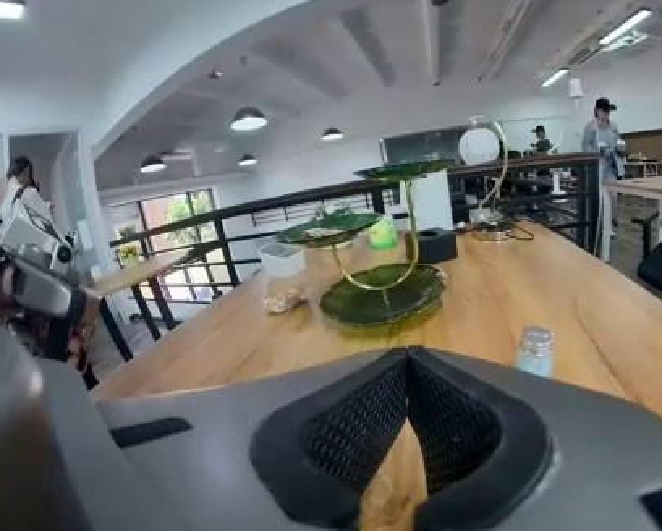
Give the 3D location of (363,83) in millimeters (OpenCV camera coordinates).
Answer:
(529, -4256, 4826)

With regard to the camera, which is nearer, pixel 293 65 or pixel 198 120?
pixel 293 65

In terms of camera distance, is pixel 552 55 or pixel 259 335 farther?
pixel 552 55

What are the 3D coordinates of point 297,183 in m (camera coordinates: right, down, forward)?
(-0.951, -2.107, 6.365)

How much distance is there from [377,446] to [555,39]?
19.363ft

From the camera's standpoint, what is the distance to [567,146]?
11.706 feet

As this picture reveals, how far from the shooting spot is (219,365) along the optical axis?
435 millimetres

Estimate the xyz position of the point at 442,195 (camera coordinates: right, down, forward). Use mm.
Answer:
(390, -249, 779)

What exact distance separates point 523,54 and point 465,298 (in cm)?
605.3

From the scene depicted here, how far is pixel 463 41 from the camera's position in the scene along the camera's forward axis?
2.943m

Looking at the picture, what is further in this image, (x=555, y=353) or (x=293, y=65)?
(x=293, y=65)

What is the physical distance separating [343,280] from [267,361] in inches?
9.31

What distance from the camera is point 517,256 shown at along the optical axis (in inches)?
19.30

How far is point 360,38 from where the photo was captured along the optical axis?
3.252 meters

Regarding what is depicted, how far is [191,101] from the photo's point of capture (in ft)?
13.086

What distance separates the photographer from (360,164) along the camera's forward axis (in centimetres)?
585.4

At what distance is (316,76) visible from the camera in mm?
4446

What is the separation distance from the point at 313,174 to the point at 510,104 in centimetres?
547.5

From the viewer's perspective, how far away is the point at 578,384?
0.172 meters

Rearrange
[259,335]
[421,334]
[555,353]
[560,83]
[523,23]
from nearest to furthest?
[555,353]
[421,334]
[259,335]
[523,23]
[560,83]

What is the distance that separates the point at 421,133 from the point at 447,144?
73.7cm

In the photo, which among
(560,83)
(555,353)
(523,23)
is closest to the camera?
(555,353)

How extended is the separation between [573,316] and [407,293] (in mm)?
304
